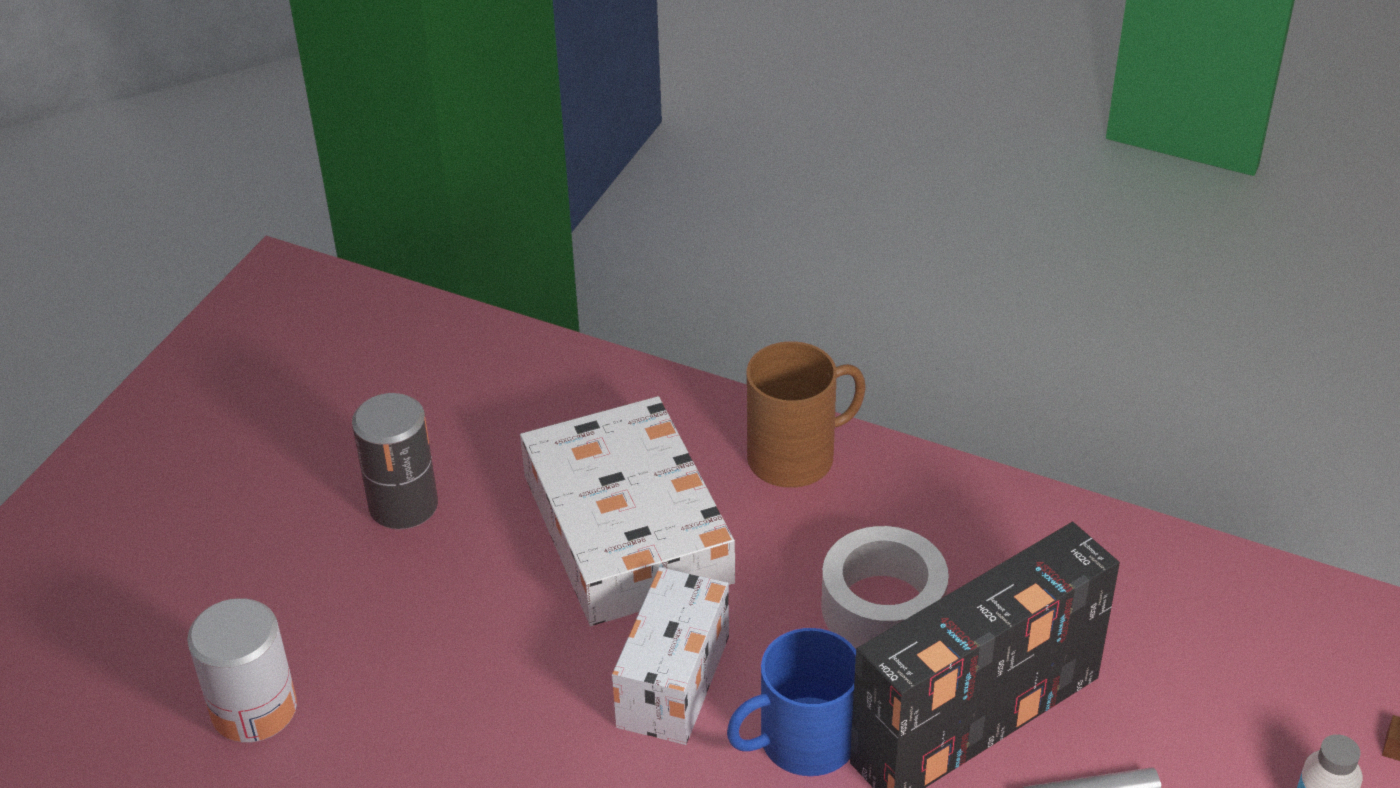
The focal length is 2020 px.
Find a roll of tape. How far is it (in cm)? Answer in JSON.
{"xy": [878, 560], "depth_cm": 183.2}
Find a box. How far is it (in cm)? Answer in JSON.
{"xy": [624, 506], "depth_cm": 183.5}
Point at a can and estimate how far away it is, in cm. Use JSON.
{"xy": [242, 670], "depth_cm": 165.6}
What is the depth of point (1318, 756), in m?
1.589
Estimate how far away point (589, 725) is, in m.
1.731
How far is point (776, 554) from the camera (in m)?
1.868
